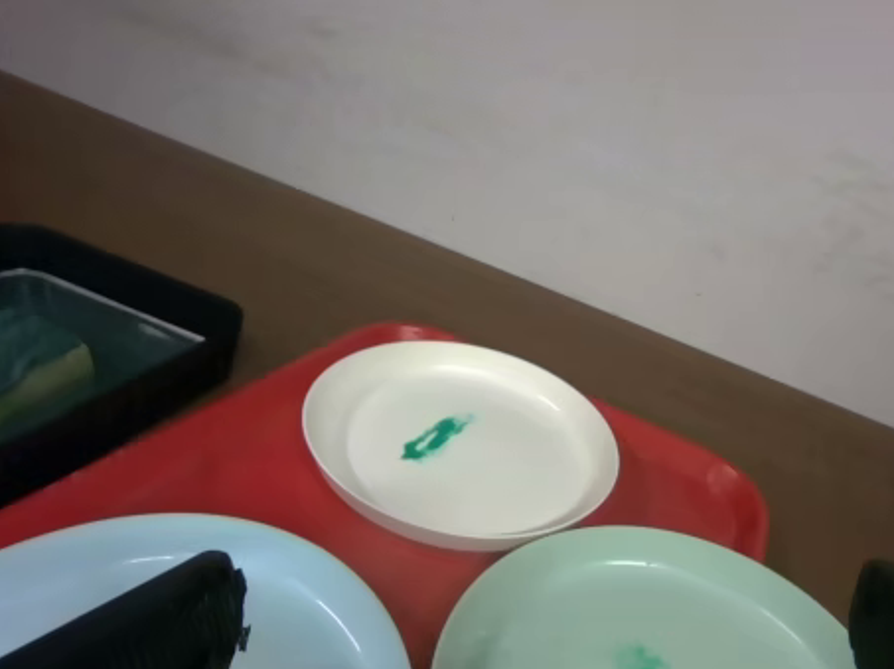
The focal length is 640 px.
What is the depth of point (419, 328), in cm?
48.5
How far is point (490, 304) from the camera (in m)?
0.59
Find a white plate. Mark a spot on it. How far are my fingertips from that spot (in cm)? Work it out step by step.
Where the fingertips would meet: at (541, 588), depth ≈ 9.5 cm
White plate: at (462, 445), depth ≈ 39.7 cm
Ahead = object depth − fingertip depth = 39.7 − 9.5 = 30.2 cm
Right of the fingertips ≈ -4.9 cm
Down from the fingertips ≈ 2.2 cm
Distance = √(ahead² + right² + down²) = √(30.2² + (-4.9)² + 2.2²) = 30.7 cm
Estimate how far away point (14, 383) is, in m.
0.32
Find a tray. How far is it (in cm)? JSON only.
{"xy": [225, 464], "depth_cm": 33.4}
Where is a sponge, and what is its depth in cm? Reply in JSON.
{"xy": [10, 362], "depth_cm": 32.7}
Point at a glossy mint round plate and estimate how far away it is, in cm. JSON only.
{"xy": [620, 618], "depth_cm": 30.5}
